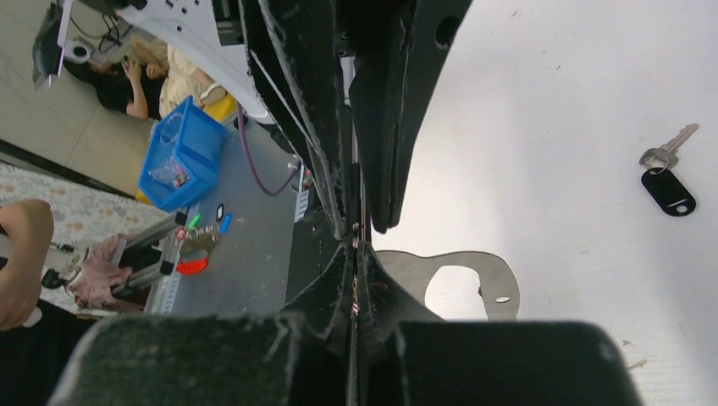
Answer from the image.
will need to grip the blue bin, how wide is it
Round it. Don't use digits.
twenty-four centimetres
